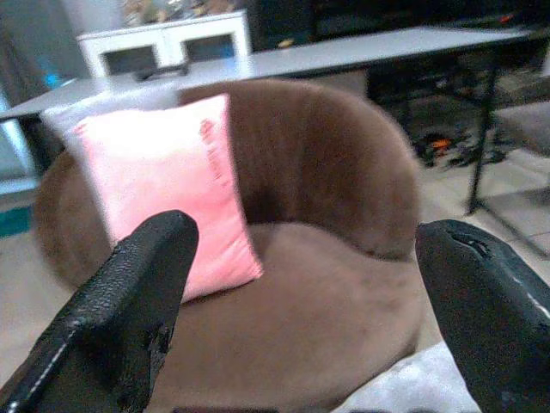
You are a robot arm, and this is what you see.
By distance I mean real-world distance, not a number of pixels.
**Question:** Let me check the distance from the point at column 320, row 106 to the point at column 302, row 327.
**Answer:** About 52.7 centimeters, straight-line.

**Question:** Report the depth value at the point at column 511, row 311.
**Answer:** 6.3 centimeters.

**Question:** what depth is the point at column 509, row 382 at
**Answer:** Roughly 6.5 centimeters.

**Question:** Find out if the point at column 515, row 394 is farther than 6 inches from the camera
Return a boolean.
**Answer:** false

